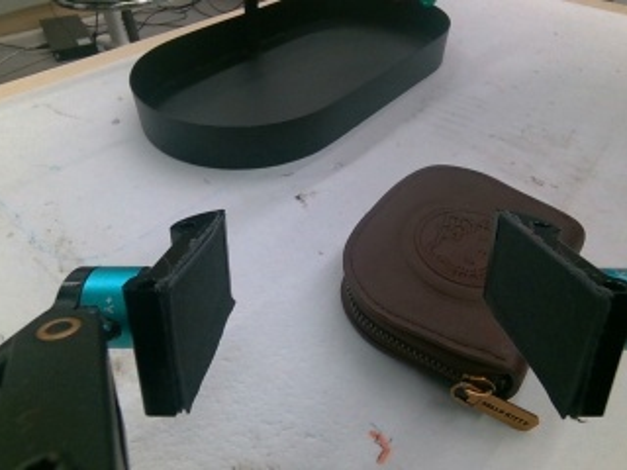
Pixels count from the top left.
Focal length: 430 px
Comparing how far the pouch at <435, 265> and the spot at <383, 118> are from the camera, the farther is the spot at <383, 118>.
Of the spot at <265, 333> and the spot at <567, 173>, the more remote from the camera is the spot at <567, 173>.
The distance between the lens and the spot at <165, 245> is 21.8 cm.
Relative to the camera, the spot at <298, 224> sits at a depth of 23.0 cm.
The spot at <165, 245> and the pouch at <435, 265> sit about 13.4 cm from each other.
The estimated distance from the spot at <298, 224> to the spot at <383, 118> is 12.5 cm.
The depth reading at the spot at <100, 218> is 23.3 cm.
